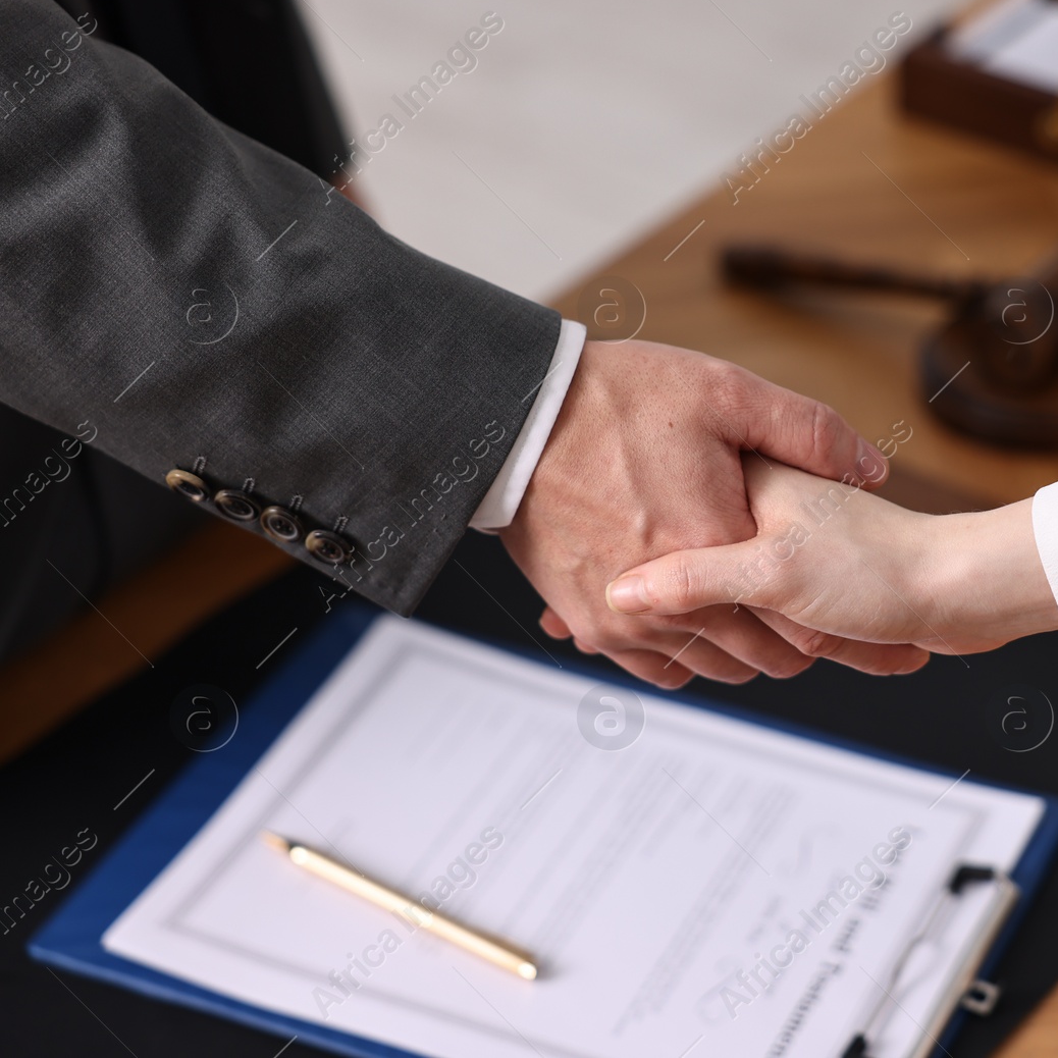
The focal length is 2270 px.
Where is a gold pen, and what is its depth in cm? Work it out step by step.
Pixel: (402, 907)
Edges: (261, 835), (535, 975)
Span in pixels = sqrt((535 - 261)^2 + (975 - 835)^2) = 308 px
True span: about 11.4 cm
Depth = focal length * true span / span in pixels = 2270 * 11.4 / 308 = 84.0 cm
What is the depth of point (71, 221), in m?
0.833
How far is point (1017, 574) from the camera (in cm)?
84.5
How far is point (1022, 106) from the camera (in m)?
1.199
